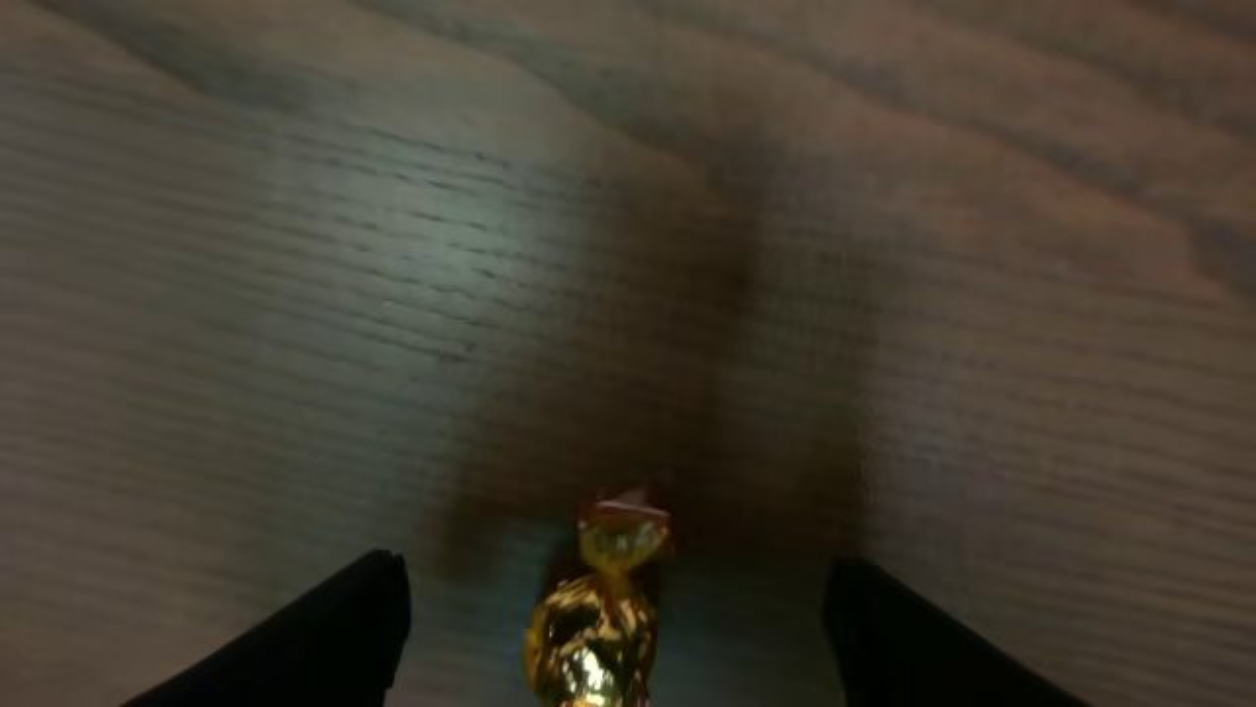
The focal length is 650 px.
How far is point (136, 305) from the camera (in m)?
0.105
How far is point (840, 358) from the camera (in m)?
0.105
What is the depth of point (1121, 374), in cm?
10.5
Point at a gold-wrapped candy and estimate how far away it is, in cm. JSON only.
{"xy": [597, 609], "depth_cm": 9.8}
